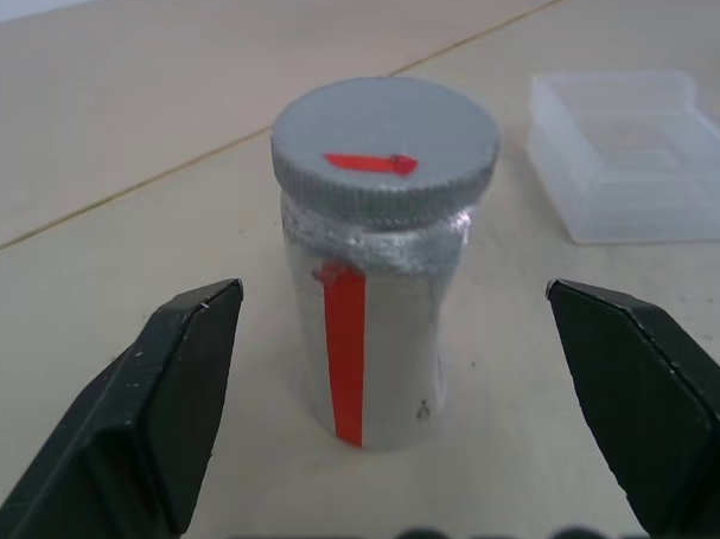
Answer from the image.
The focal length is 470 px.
distance camera pixel [14, 228]
I need it in inches. No need to be exact.

10 inches.

distance camera pixel [414, 187]
I need it in inches. No need to be exact.

3 inches.

distance camera pixel [679, 290]
I need it in inches. No need to be exact.

8 inches.

distance camera pixel [530, 500]
I need it in inches. No need to be exact.

6 inches.

distance camera pixel [387, 212]
I need it in inches. No need to be exact.

3 inches.

